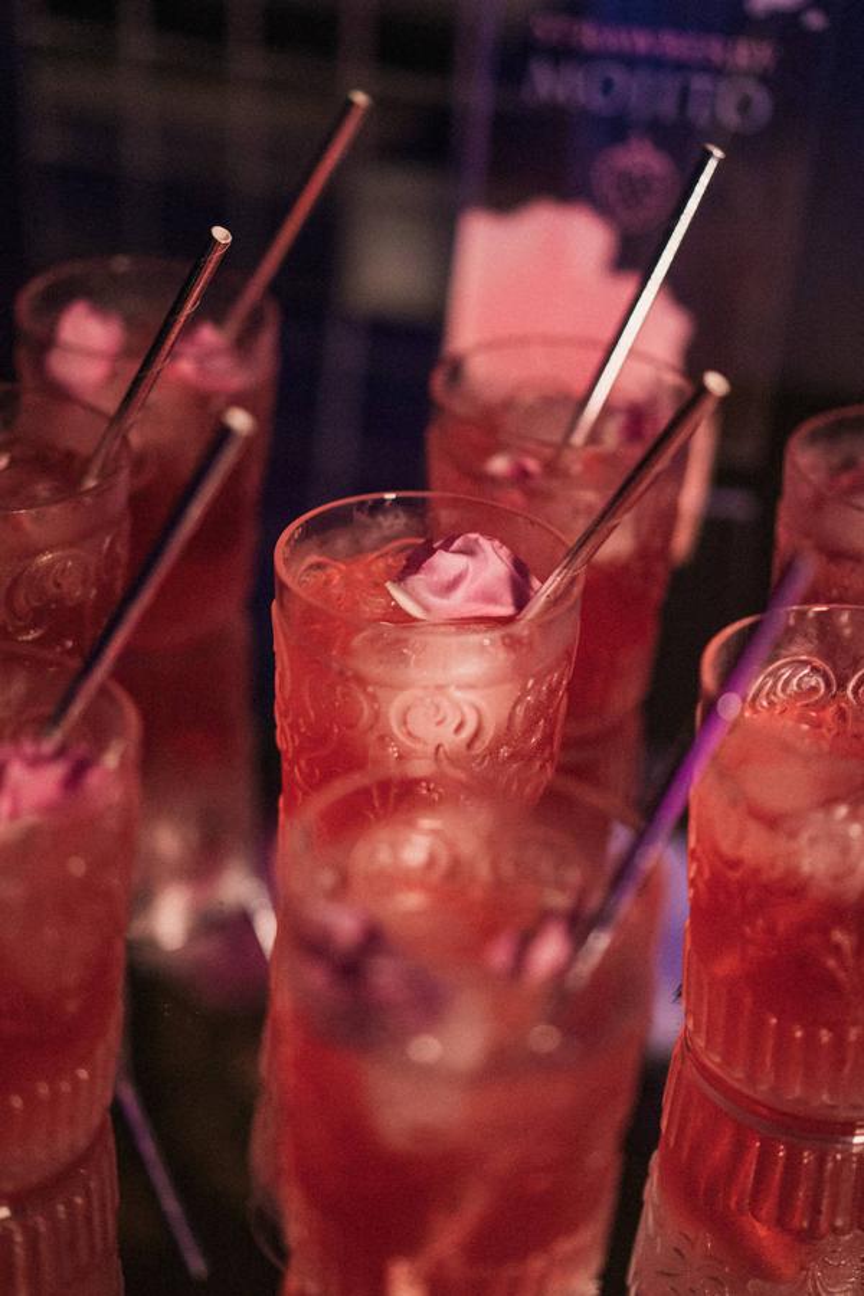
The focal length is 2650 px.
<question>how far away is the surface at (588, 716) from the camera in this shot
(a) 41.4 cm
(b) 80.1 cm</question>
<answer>b</answer>
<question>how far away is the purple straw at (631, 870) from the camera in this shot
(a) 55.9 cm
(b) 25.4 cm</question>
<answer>a</answer>
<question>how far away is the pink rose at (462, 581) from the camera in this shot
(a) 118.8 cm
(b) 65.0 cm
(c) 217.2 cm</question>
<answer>b</answer>
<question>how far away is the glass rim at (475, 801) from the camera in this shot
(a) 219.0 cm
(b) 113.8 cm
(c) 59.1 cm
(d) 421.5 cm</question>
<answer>c</answer>
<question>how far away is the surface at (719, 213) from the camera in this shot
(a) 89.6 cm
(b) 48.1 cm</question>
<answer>a</answer>
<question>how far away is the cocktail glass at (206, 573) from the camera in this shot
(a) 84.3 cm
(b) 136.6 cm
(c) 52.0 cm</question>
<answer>a</answer>
